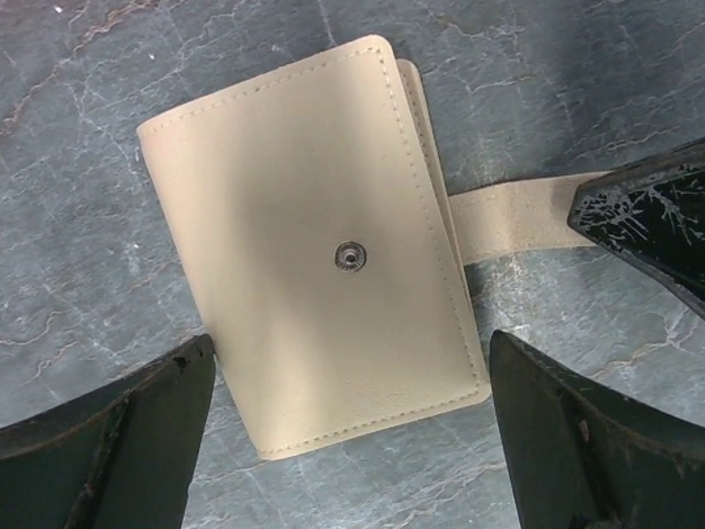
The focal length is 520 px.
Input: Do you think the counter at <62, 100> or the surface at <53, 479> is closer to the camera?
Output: surface at <53, 479>
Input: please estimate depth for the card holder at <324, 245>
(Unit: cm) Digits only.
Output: 14
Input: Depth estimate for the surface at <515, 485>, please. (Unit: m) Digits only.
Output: 0.12
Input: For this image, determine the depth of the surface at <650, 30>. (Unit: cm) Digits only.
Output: 14
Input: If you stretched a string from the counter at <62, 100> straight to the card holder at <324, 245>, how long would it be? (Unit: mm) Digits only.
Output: 92
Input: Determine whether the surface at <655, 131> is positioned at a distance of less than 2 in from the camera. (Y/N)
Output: N.
